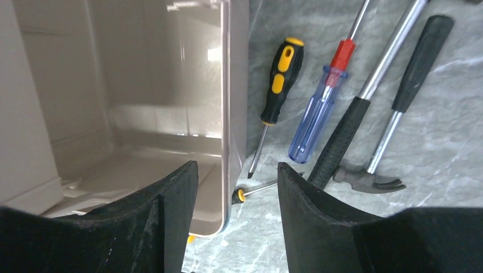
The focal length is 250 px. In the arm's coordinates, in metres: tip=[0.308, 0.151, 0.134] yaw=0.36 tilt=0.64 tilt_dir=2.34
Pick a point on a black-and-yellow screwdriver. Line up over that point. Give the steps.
Black-and-yellow screwdriver: at (289, 57)
Going straight down, the gripper lands at: (271, 124)
Offset right in the picture ≈ 0.016 m
Offset up in the picture ≈ 0.065 m
Picture right, in the arm's axes = (cos(yaw), sin(yaw)) = (cos(0.36), sin(0.36)) = (0.936, 0.352)
Picture up, in the arm's axes = (-sin(yaw), cos(yaw)) = (-0.352, 0.936)
Move = offset right × picture right + offset up × picture up = 0.016 × (0.936, 0.352) + 0.065 × (-0.352, 0.936) = (-0.008, 0.066) m
Goal = tip + move = (0.308, 0.151) + (-0.008, 0.066) = (0.300, 0.217) m
Length of the move = √((-0.008)² + 0.066²) = 0.066 m
Lined up to begin with (within 0.02 m)? 0.066 ≥ 0.02, so no
